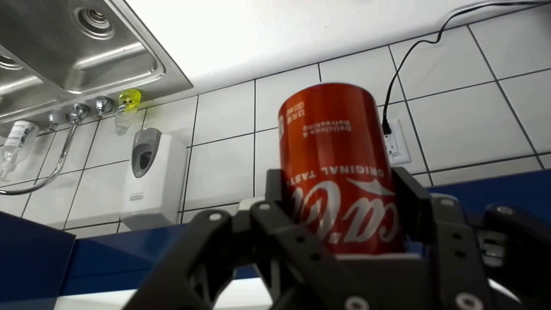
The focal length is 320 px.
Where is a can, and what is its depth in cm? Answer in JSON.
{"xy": [335, 141], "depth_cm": 14.3}
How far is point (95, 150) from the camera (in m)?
1.031
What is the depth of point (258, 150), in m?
0.822
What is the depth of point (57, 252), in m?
0.411
